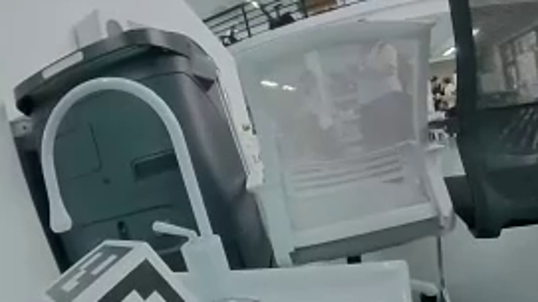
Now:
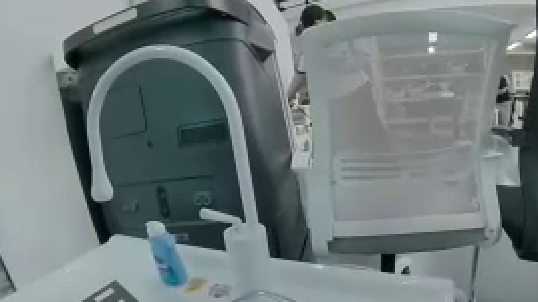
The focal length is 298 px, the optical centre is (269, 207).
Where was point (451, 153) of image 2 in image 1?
[395, 152]
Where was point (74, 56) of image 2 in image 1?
[26, 103]
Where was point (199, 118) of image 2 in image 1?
[151, 149]
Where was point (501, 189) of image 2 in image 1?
[449, 180]
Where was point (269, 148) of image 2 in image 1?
[222, 172]
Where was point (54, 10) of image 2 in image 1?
[3, 60]
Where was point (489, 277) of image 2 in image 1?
[454, 264]
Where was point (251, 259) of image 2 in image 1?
[211, 272]
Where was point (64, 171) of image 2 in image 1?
[24, 218]
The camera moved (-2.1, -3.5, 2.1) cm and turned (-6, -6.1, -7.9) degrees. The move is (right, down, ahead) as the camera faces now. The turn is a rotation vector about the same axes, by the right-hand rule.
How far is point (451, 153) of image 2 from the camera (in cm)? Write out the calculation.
Same point in image 1: (395, 152)
Lens distortion: too large to triangulate
Depth ~ 66.2 cm
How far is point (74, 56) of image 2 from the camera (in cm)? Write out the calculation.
Same point in image 1: (26, 103)
Lens distortion: too large to triangulate
Depth ~ 66.9 cm
